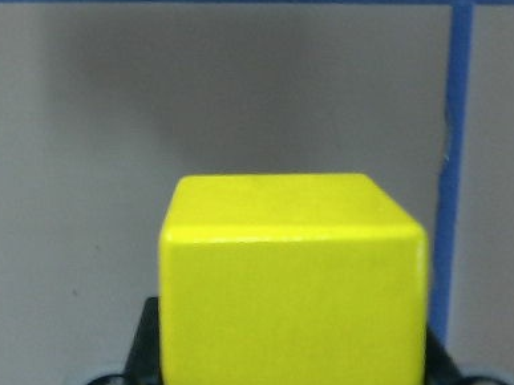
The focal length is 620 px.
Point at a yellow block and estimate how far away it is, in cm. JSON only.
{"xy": [292, 303], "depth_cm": 11.0}
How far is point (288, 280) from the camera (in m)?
0.109
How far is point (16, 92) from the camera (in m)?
0.284
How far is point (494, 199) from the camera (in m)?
0.303
